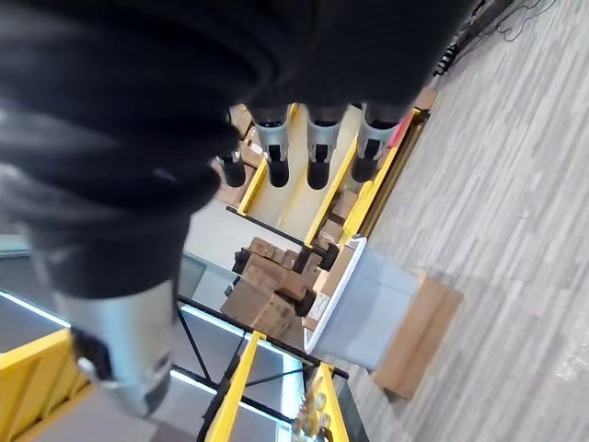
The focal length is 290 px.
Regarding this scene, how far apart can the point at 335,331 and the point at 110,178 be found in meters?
1.172

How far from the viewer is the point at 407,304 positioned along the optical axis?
113.8 cm

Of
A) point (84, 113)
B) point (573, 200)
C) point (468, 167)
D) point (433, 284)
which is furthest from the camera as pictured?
point (468, 167)

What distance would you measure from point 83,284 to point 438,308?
49.58 inches

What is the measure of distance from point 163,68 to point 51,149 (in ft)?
0.105

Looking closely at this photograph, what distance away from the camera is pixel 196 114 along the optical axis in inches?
2.89

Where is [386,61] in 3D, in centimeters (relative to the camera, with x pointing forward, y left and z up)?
(8.5, -3.1, 5.1)

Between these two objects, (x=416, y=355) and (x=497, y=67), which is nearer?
(x=416, y=355)

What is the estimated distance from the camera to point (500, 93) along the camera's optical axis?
163.1 centimetres

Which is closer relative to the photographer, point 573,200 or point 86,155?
point 86,155

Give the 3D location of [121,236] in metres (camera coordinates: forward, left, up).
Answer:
(0.077, 0.042, 0.000)

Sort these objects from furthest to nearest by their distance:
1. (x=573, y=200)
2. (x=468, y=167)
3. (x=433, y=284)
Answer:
(x=468, y=167)
(x=433, y=284)
(x=573, y=200)

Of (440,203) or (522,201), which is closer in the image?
(522,201)

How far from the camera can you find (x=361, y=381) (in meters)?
1.640

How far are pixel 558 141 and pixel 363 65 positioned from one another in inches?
54.83

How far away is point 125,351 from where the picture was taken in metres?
0.146

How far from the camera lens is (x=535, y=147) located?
113.5 centimetres

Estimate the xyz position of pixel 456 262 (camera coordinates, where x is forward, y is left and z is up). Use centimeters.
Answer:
(130.5, -79.4, -12.7)

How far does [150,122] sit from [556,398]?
3.248 feet

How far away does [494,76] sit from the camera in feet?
5.856

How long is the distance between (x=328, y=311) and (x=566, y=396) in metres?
0.679

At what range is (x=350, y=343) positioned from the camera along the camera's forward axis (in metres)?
1.147

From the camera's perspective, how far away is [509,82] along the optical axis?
158.0cm
